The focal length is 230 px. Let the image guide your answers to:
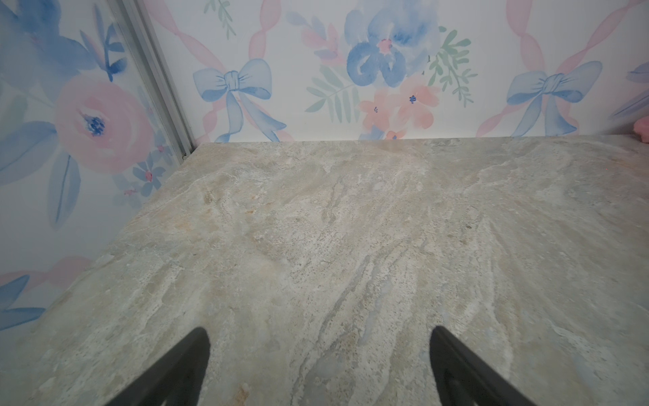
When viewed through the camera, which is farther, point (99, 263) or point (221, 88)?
point (221, 88)

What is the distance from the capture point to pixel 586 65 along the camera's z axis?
1.266 ft

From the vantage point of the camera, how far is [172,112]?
0.415 meters

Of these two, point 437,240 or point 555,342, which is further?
point 437,240

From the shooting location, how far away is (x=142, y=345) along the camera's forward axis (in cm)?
18.0

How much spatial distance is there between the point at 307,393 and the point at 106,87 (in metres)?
0.433

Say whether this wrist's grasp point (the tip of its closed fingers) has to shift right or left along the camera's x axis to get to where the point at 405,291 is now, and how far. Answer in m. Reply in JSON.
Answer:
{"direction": "right", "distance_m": 0.078}

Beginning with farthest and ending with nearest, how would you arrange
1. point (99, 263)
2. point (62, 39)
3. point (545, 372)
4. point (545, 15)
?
point (545, 15), point (62, 39), point (99, 263), point (545, 372)

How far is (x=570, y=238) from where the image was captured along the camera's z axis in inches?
9.54

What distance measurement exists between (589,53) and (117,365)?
0.722m

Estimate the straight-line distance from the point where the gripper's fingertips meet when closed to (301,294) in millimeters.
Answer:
117

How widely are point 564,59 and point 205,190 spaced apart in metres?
0.618

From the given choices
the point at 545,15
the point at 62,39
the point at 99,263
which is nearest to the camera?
the point at 99,263

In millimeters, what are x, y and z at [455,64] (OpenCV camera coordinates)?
(233, -229, 388)

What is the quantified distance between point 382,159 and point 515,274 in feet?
0.741

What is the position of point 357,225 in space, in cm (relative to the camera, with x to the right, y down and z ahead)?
(4.4, 2.1, 27.0)

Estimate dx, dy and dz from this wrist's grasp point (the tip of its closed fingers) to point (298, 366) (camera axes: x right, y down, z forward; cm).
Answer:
(-1.4, 5.7, 7.1)

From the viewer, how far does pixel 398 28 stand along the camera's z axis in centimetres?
36.2

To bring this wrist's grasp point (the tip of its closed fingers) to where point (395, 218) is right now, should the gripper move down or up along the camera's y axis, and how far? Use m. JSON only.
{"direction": "up", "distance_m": 0.038}

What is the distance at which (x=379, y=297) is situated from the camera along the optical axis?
20.2 cm

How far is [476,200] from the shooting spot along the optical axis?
29.4 centimetres

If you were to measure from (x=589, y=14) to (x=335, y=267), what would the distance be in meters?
0.530

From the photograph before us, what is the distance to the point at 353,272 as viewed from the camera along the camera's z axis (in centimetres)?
22.3

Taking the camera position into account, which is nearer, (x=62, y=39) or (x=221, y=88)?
(x=62, y=39)

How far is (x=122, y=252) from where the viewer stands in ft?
0.826

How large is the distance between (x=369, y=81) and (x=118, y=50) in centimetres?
39.4

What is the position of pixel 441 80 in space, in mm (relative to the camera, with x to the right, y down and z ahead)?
(216, -210, 402)
